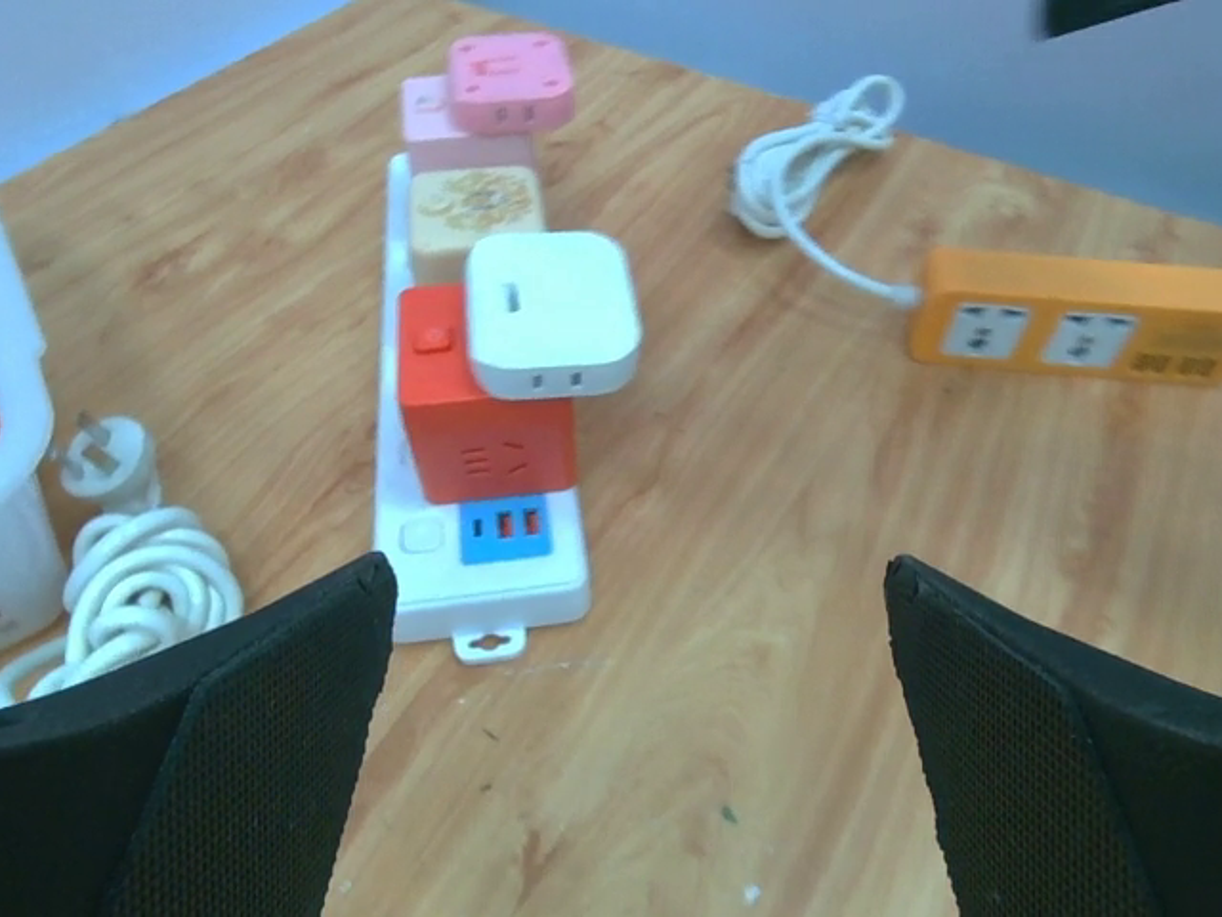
[INFO] object width the white plug located at (550, 297): 5.8 cm
[INFO] the white power strip or the cube located at (510, 81) in front: the white power strip
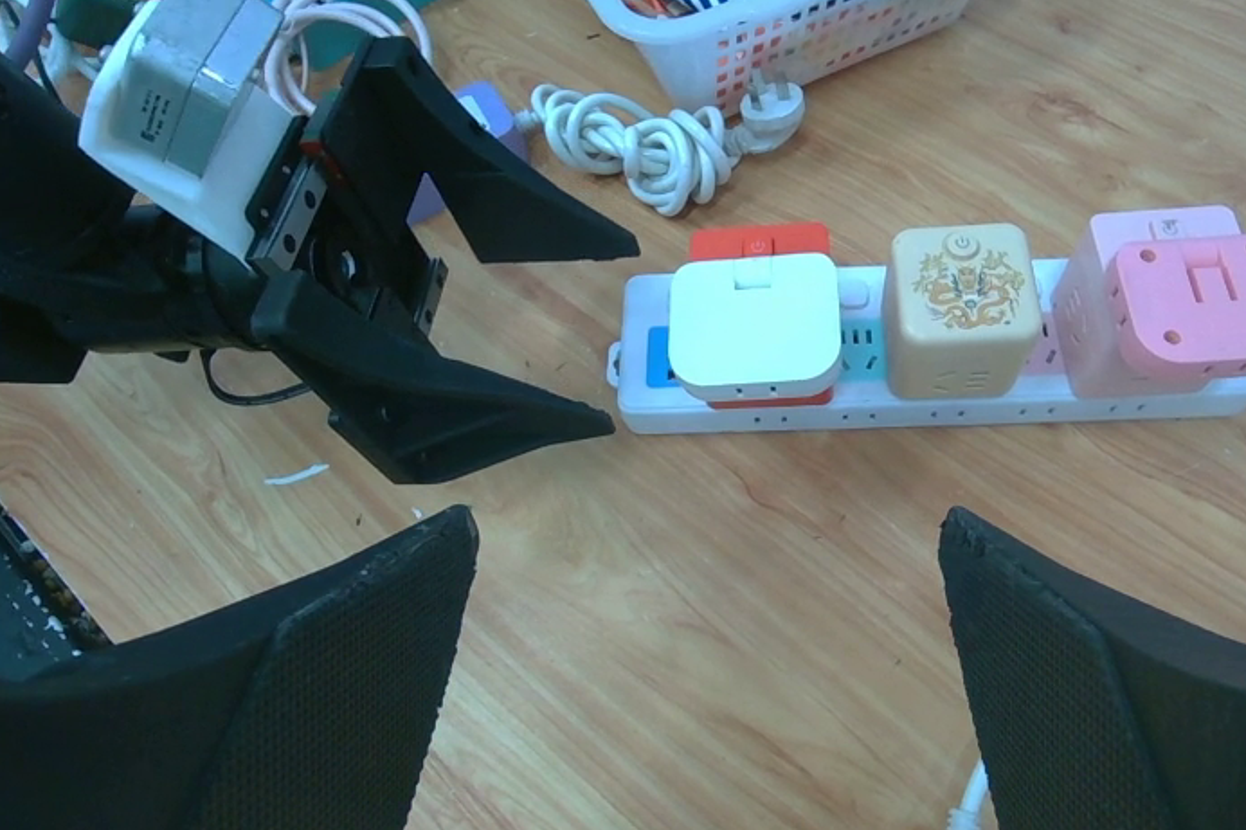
[INFO] object width the beige cube: 6.0 cm
[INFO] the long white power strip or the beige cube in front: the beige cube
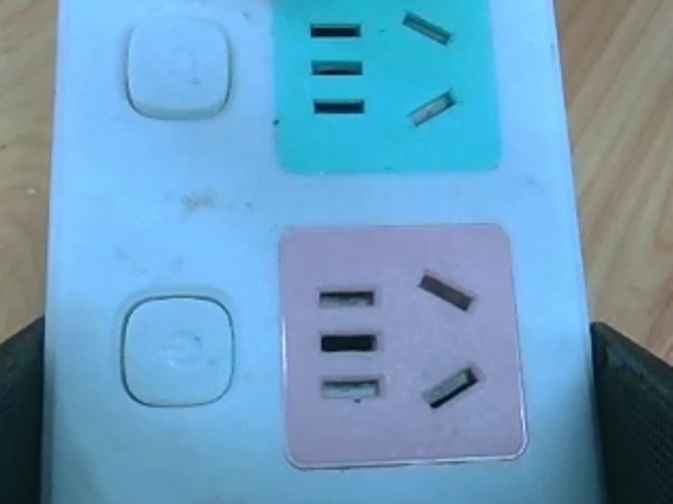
[INFO] object width the socket located at (395, 292): 3.3 cm
